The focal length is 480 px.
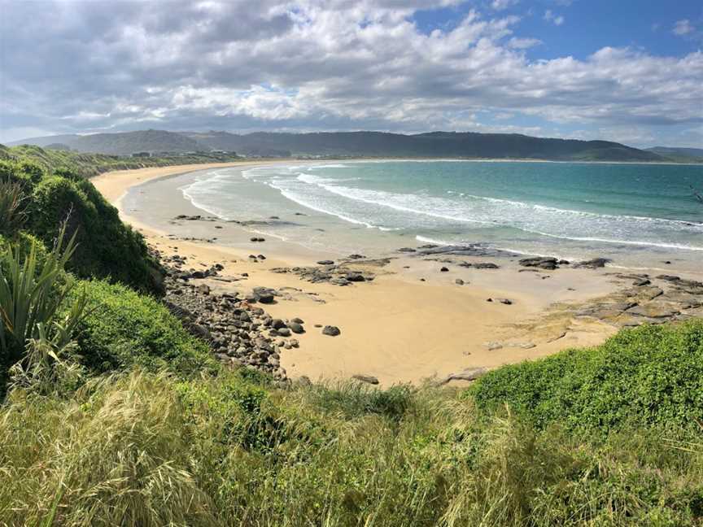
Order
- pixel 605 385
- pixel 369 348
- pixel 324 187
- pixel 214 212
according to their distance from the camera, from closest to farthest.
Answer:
pixel 605 385 → pixel 369 348 → pixel 214 212 → pixel 324 187

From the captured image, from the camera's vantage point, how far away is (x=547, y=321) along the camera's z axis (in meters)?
14.1

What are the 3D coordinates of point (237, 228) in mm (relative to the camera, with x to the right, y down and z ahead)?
(-6700, -2027, 28203)

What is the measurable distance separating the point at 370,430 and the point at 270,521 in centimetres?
197

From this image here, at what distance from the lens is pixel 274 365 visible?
9930 mm

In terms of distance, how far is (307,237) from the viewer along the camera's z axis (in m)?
26.1

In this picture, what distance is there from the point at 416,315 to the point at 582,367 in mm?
7423

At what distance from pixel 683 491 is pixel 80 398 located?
4869 millimetres

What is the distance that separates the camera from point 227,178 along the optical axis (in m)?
70.2

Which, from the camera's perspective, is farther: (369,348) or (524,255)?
(524,255)

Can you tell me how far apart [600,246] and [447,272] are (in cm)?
1029

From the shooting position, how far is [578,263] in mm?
21125

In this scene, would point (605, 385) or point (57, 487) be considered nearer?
point (57, 487)

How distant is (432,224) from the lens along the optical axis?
30.9 meters

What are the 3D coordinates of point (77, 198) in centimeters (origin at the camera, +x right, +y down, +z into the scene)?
(-646, -155, 1136)

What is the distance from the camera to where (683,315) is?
553 inches

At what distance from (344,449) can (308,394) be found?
9.58 ft

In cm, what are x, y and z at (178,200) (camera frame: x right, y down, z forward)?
(-1474, -538, 4103)

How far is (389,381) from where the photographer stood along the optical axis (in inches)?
393

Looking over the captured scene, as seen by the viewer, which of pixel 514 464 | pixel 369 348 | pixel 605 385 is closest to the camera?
pixel 514 464

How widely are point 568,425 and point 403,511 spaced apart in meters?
3.65

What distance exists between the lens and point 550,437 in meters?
4.64
